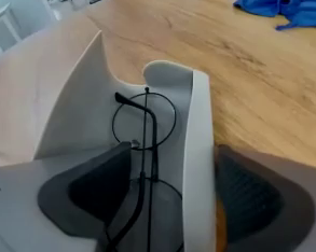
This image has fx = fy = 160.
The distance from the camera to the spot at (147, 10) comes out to 25 cm.
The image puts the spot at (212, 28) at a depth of 19 cm.
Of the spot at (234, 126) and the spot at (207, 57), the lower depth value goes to the spot at (234, 126).
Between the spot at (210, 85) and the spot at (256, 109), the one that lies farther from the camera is the spot at (210, 85).
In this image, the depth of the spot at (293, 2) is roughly 15 cm.
